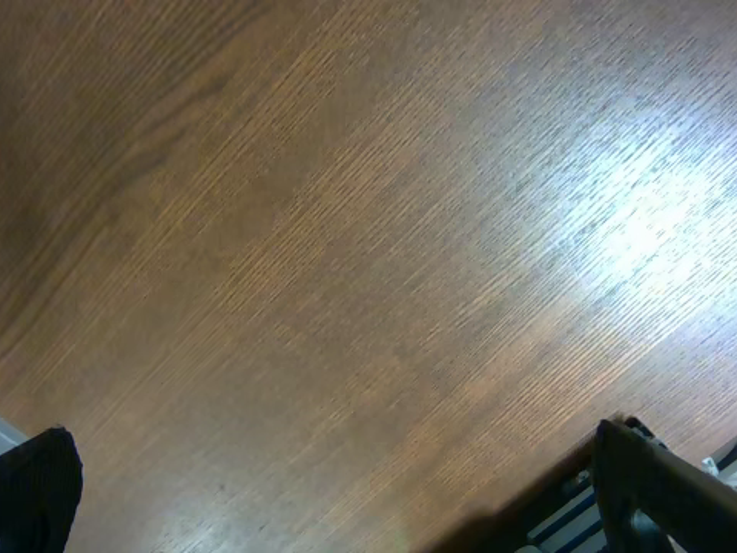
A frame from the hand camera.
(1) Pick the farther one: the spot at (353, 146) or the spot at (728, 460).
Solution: the spot at (728, 460)
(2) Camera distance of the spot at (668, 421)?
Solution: around 0.338 metres
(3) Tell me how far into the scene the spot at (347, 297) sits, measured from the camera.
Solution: around 0.292 metres
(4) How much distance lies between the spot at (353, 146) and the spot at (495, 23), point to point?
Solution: around 0.092 metres
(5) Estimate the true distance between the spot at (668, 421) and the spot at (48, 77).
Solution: around 0.418 metres
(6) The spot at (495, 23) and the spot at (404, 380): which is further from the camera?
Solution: the spot at (404, 380)
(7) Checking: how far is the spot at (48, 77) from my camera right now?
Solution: around 0.239 metres
